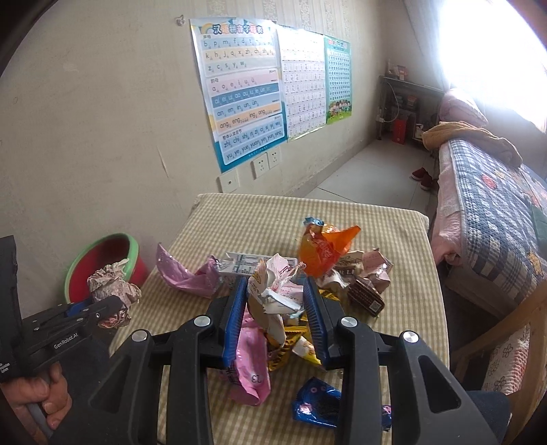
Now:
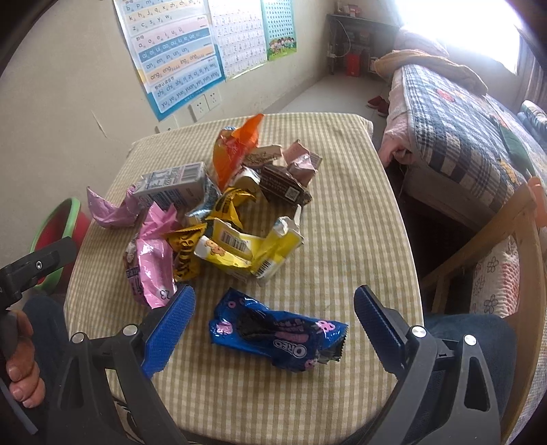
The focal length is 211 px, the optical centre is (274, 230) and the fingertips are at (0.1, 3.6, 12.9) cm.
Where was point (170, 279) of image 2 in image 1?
[262, 366]
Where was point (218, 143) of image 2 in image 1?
[306, 238]
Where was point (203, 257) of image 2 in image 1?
[300, 355]
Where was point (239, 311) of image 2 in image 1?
[320, 396]
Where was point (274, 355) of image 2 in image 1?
[342, 427]
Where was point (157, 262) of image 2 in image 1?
[249, 349]
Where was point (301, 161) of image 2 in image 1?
[380, 272]
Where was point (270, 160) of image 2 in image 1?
[353, 264]
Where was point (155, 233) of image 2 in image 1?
[250, 324]
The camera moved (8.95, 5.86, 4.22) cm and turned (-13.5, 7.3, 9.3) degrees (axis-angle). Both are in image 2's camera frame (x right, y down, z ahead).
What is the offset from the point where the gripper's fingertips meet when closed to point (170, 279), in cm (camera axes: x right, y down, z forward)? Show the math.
In image 1: (262, 366)
Lens distortion: too large to triangulate
Estimated depth ≈ 19.3 cm
Right of the camera ≈ -10.6 cm
Down from the camera ≈ 5.0 cm
Offset = (right, down, depth) - fingertips = (-10.6, 5.0, 19.3) - (0.1, 3.6, 12.9) = (-10.7, 1.4, 6.4) cm
Between the fingers? no
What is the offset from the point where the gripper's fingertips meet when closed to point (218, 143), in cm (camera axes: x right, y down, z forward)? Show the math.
In image 1: (306, 238)
Lens distortion: too large to triangulate
Estimated depth ≈ 29.3 cm
Right of the camera ≈ -8.5 cm
Down from the camera ≈ -13.1 cm
Offset = (right, down, depth) - fingertips = (-8.5, -13.1, 29.3) - (0.1, 3.6, 12.9) = (-8.6, -16.7, 16.4) cm
Between the fingers? no
